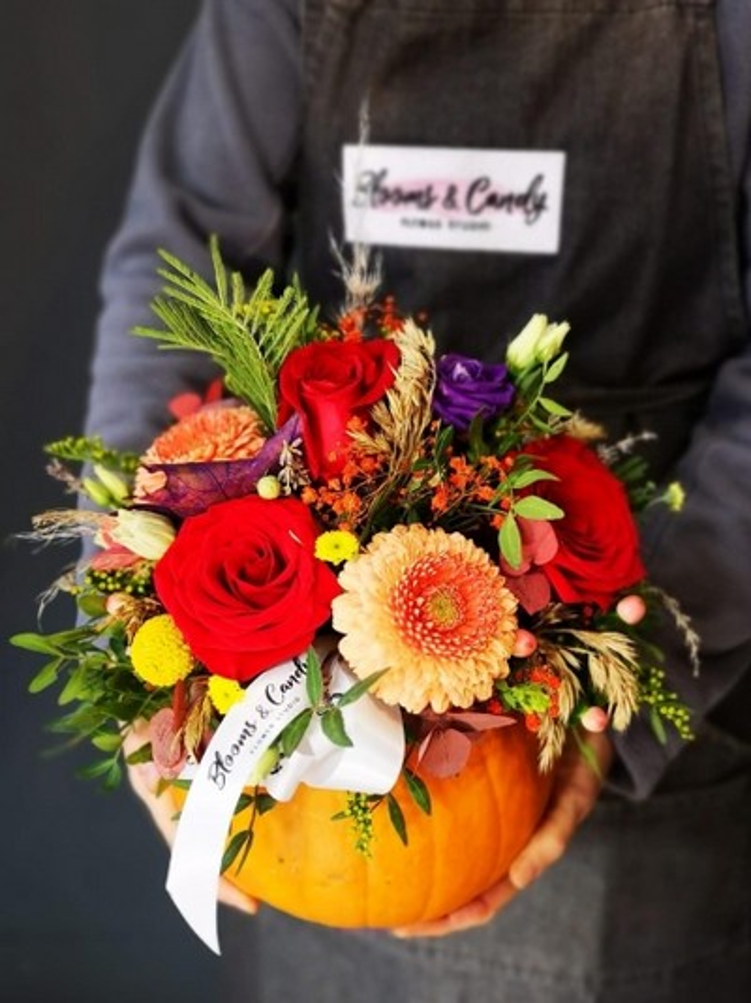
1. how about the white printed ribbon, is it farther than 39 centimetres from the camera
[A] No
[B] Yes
[B] Yes
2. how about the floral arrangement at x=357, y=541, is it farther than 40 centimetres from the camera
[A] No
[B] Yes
[B] Yes
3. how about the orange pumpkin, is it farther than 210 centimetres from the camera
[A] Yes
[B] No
[B] No
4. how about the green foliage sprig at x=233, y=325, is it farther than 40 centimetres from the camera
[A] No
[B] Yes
[B] Yes
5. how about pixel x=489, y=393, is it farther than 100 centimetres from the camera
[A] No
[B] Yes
[A] No
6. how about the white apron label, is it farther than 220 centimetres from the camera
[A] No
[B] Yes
[A] No
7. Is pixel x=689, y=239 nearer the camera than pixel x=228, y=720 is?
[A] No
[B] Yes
[A] No
